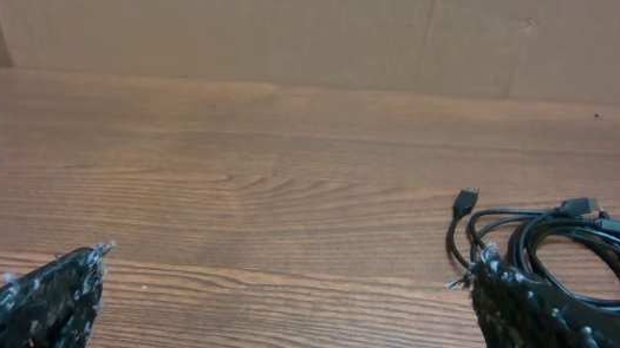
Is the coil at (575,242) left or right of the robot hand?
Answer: right
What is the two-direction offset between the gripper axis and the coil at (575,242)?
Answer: 25.4 cm to the right / 16.3 cm down
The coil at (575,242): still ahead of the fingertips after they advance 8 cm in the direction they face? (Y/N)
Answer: Y
